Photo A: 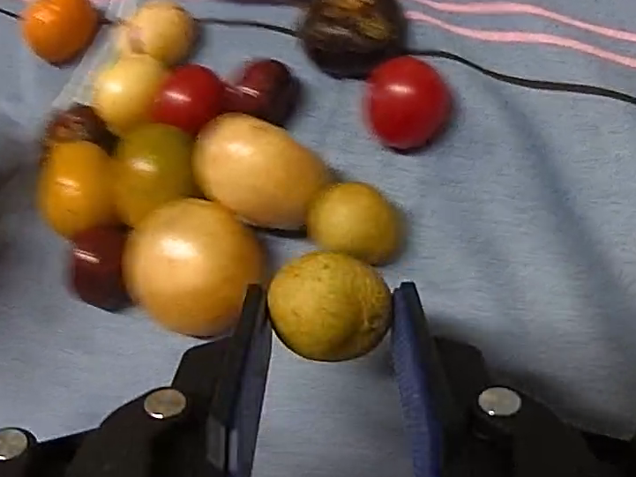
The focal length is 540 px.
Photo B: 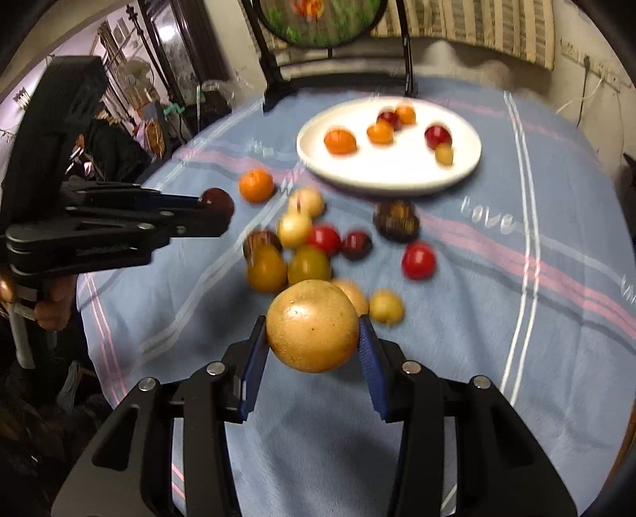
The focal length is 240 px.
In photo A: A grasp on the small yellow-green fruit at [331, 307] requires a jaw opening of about 26 mm.
